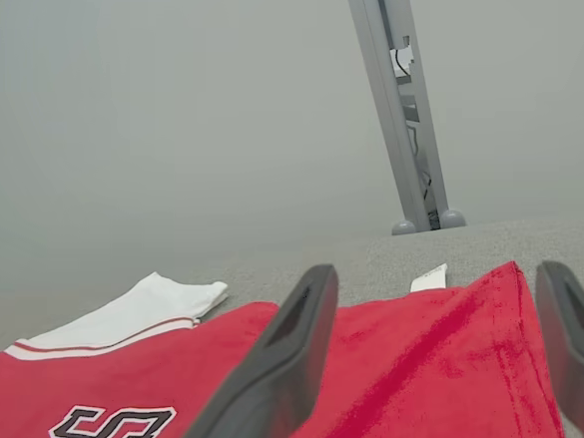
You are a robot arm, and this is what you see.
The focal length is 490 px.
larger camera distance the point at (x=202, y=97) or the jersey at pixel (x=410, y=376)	The point at (x=202, y=97)
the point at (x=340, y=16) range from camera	25 inches
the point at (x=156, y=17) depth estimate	28 inches
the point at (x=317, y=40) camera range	26 inches
